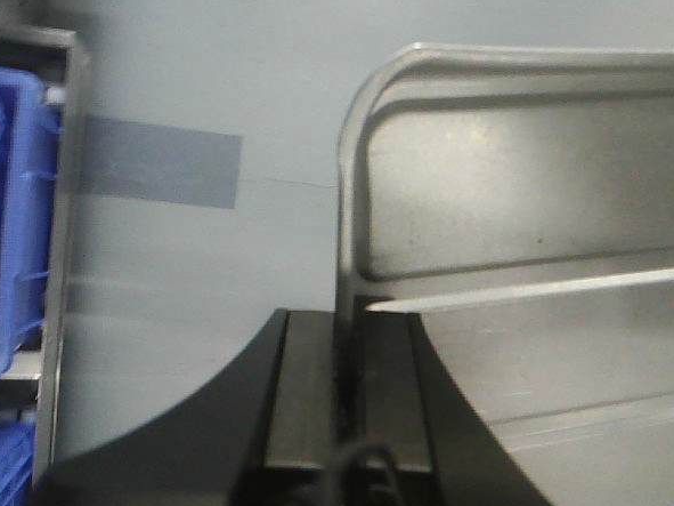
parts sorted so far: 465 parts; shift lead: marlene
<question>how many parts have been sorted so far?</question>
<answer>465 parts have been sorted so far.</answer>
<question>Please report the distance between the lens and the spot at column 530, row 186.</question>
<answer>6.5 in</answer>
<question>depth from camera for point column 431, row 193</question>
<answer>6.0 in</answer>
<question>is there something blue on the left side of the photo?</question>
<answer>yes, there is</answer>
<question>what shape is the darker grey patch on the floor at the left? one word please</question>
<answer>rectangle</answer>
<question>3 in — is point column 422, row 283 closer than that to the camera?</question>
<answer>No</answer>
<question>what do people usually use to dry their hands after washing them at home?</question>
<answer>a towel</answer>
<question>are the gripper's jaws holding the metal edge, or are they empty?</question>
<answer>the metal edge runs between the jaws, but it's hard to tell if they're actually gripping it.</answer>
